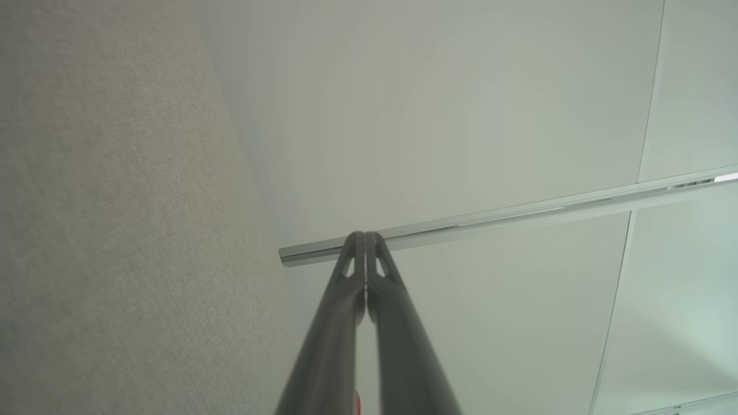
Between the surface at (207, 194) and the surface at (59, 248), the lens is nearest to the surface at (59, 248).
The segment joining the surface at (514, 150) and the surface at (291, 134) has a length of 50 cm.
The surface at (514, 150) is at a depth of 63 cm.
The distance between the lens and the surface at (185, 384) is 20 cm.
